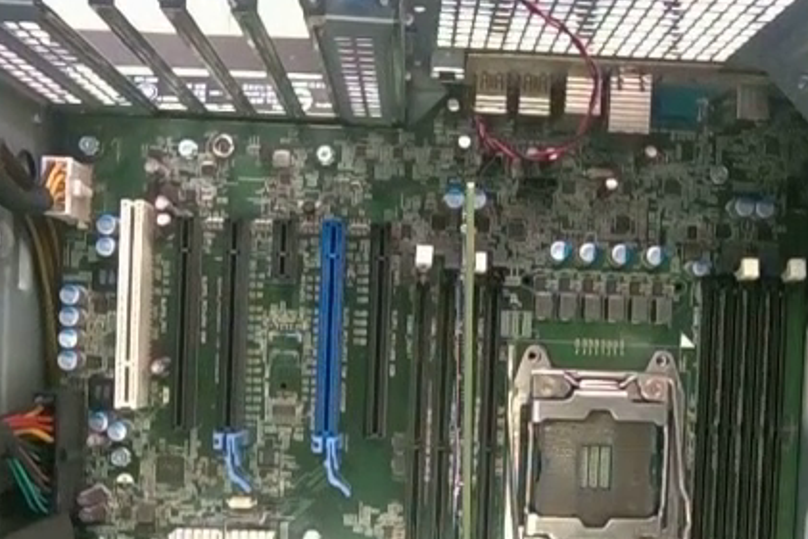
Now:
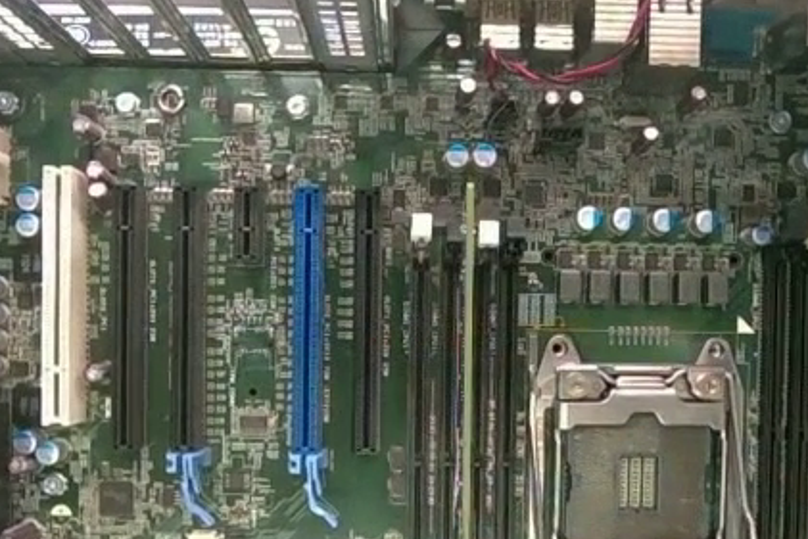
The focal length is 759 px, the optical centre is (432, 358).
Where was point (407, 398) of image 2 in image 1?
[409, 393]
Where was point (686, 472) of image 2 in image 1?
[635, 460]
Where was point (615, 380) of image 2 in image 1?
[578, 383]
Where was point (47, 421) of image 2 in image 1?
[118, 404]
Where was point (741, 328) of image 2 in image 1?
[684, 343]
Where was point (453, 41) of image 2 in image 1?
[453, 106]
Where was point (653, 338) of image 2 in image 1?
[611, 349]
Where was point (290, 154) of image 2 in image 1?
[319, 193]
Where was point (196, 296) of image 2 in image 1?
[240, 306]
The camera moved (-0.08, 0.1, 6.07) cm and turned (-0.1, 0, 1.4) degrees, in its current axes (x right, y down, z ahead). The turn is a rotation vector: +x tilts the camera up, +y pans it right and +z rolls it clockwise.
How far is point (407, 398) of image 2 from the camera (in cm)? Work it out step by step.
Same point in image 1: (409, 393)
Lens distortion: small
With the camera's turn undone = (409, 393) rotated by (0.1, 0, -1.4) degrees = (410, 392)
Disparity in y = 392 - 398 = -6 px, too small to triangulate
Depth by eye ≈ 26.6 cm
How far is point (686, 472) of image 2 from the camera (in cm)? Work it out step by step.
Same point in image 1: (635, 460)
Lens distortion: small
With the camera's turn undone = (635, 460) rotated by (0.1, 0, -1.4) degrees = (637, 454)
Disparity in x = 637 - 686 = -49 px
Pixels from centre = 637 - 432 = 205 px
Depth = (focal length × move right - pixels from centre × move ahead) / disparity = (759 × (-0.08) - 205 × 6.07) / (-49) = (-60.72 - 1244.35) / (-49) = -1305.07 / (-49) = 26.6 cm
